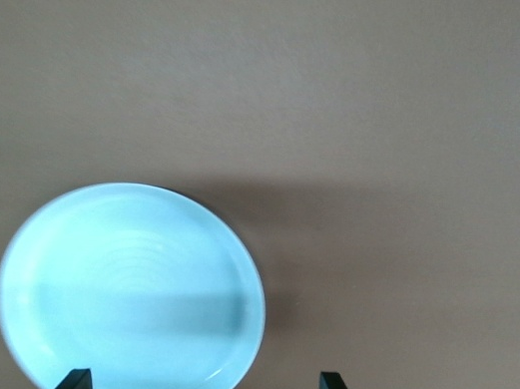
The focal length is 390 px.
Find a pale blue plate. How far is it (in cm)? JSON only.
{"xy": [127, 283], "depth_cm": 28.1}
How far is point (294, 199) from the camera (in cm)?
26.7
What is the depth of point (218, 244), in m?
0.271
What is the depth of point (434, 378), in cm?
30.3
